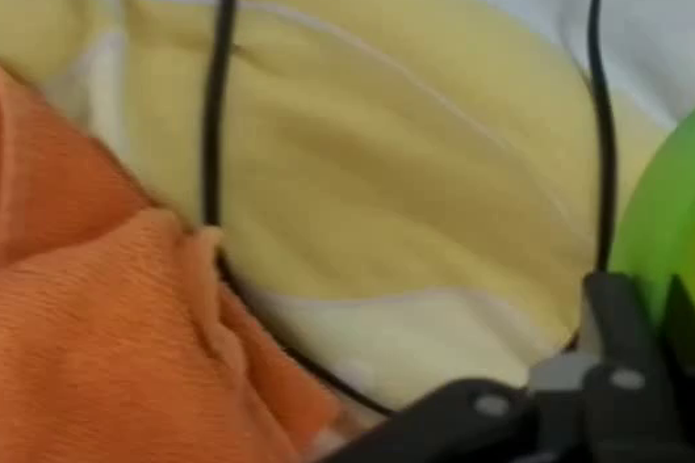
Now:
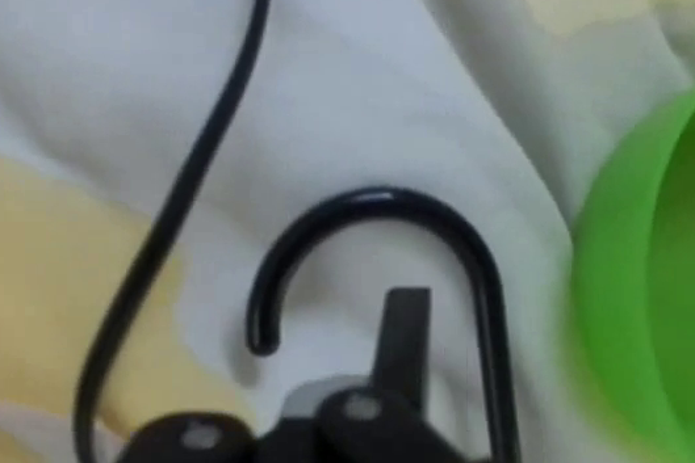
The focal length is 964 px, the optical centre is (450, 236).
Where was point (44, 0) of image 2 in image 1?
[693, 41]
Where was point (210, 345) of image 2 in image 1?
out of view
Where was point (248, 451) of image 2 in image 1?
on the gripper
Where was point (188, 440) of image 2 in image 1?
on the gripper
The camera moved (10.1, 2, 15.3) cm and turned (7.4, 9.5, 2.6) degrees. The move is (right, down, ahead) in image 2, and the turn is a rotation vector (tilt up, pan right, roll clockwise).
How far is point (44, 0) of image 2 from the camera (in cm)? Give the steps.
Same point in image 1: (693, 41)
Lens distortion: small
With the camera's turn undone = (693, 41) rotated by (-7.4, -9.5, -2.6) degrees = (520, 165)
Shift in x = 520 − 44 = 476 px
Pixels from centre = 520 − 450 = 70 px
Depth = (focal length × move right − pixels from centre × move ahead) ÷ shift = (964 × 10.1 − 70 × 15.3) ÷ 476 = (9736.4 − 1071) ÷ 476 = 8665.4 ÷ 476 = 18.2 cm
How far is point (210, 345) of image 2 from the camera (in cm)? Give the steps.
Same point in image 1: out of view, so can't triangulate
Estimated depth ≈ 19.9 cm
